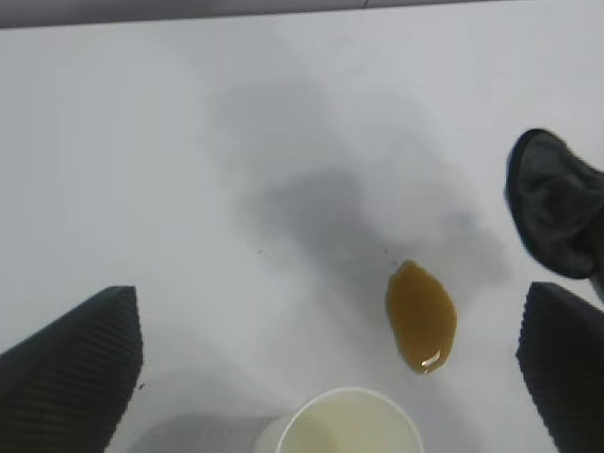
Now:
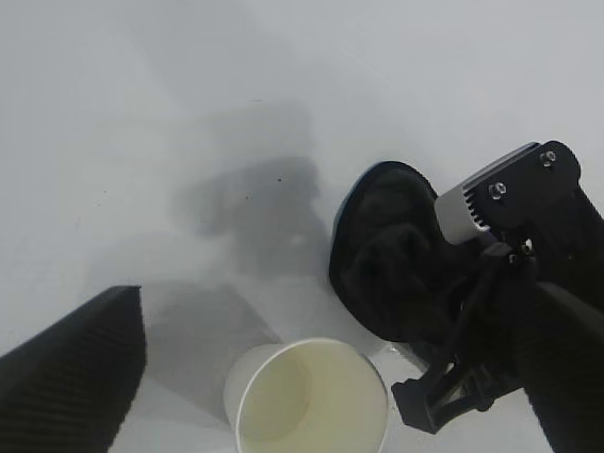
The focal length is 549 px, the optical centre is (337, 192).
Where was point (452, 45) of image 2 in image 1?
[392, 102]
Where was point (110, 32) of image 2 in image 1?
[74, 145]
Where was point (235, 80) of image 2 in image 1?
[201, 167]
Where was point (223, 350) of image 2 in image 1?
[238, 433]
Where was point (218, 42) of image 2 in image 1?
[179, 136]
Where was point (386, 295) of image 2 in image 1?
moved
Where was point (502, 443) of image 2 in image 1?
out of view
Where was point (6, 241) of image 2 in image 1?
out of view
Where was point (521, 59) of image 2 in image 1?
[456, 104]
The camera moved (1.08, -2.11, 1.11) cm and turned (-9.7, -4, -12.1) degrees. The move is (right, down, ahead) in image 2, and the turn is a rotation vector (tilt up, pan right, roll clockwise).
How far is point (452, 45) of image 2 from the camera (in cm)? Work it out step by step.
Same point in image 1: (392, 102)
Lens distortion: small
Corrected for the turn = (392, 102) rotated by (9.7, 4, 12.1) degrees = (463, 21)
Parallax in y = 21 - 45 = -24 px
Pixels from centre = 21 - 192 = -171 px
Depth = (focal length * move down - pixels from centre * move ahead) / parallax = (549 * (-2.11) - (-171) * 1.11) / (-24) = (-1158.39 - (-189.81)) / (-24) = -968.58 / (-24) = 40.4 cm
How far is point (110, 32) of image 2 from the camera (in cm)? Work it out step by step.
Same point in image 1: (74, 145)
Lens distortion: small
Corrected for the turn = (74, 145) rotated by (9.7, 4, 12.1) degrees = (136, 1)
Parallax in y = 1 - 32 = -31 px
Pixels from centre = 1 - 192 = -191 px
Depth = (focal length * move down - pixels from centre * move ahead) / parallax = (549 * (-2.11) - (-191) * 1.11) / (-31) = (-1158.39 - (-212.01)) / (-31) = -946.38 / (-31) = 30.5 cm
